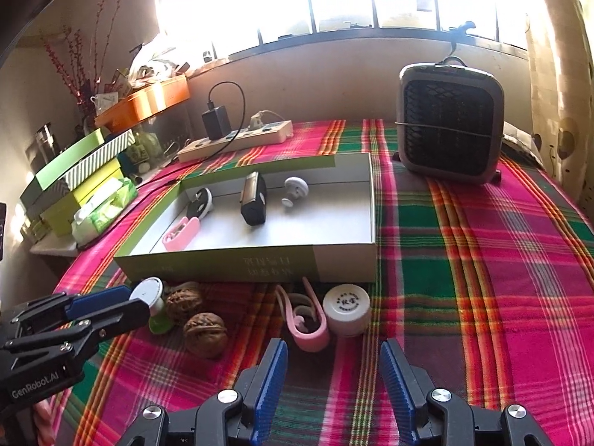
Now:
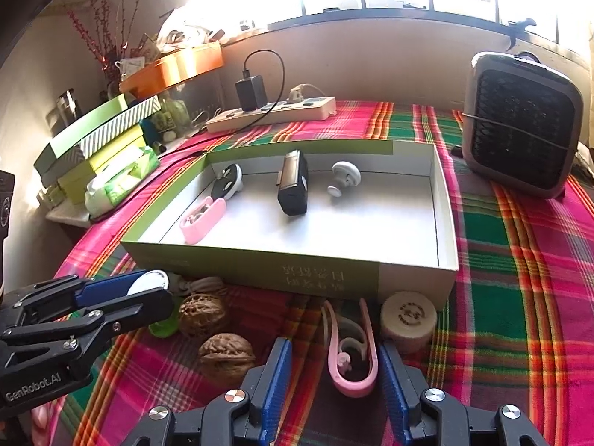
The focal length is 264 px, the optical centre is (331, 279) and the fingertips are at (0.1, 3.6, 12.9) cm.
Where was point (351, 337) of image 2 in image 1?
[302, 305]
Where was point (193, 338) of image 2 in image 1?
[178, 322]
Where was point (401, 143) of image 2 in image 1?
[343, 156]
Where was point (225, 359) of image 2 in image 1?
[203, 329]
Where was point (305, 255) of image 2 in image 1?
[259, 247]
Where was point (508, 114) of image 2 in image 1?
[434, 116]
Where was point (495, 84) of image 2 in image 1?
[419, 92]
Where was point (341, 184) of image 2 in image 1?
[293, 196]
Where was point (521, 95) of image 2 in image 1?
[444, 97]
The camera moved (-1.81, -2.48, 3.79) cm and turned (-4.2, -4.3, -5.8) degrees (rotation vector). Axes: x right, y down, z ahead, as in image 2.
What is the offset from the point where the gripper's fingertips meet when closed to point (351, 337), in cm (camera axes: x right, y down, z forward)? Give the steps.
Same point in image 1: (302, 305)
Lens distortion: small
Without the rotation = (302, 305) rotated by (4.2, 4.3, 5.8) degrees = (321, 283)
Parallax in y = 283 − 337 = -54 px
Pixels from centre = 283 − 279 = 4 px
Depth = (focal length × move down − pixels from centre × move ahead) / parallax = (264 × (-2.48) − 4 × 3.79) / (-54) = (-654.72 − 15.16) / (-54) = -669.88 / (-54) = 12.4 cm
Right of the camera = (x − centre x) × depth / focal length = (351 − 331) × 12.4 / 264 = 0.9 cm
Down from the camera = (y − centre y) × depth / focal length = (337 − 279) × 12.4 / 264 = 2.7 cm
Offset = (right, down, depth) − fingertips = (0.9, 2.7, 12.4) − (0.1, 3.6, 12.9) = (0.8, -0.9, -0.5) cm
Between the fingers? yes
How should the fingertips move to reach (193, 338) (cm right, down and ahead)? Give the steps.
Same point in image 1: (178, 322)
Lens distortion: large, but it has little effect on this depth
Without the rotation = (178, 322) rotated by (4.2, 4.3, 5.8) degrees = (202, 287)
Parallax in y = 287 − 338 = -51 px
Pixels from centre = 287 − 279 = 8 px
Depth = (focal length × move down − pixels from centre × move ahead) / parallax = (264 × (-2.48) − 8 × 3.79) / (-51) = (-654.72 − 30.32) / (-51) = -685.04 / (-51) = 13.4 cm
Right of the camera ≈ -7.9 cm
Down from the camera ≈ 3.4 cm
Offset = (right, down, depth) − fingertips = (-7.9, 3.4, 13.4) − (0.1, 3.6, 12.9) = (-8.0, -0.2, 0.5) cm
Between the fingers? no
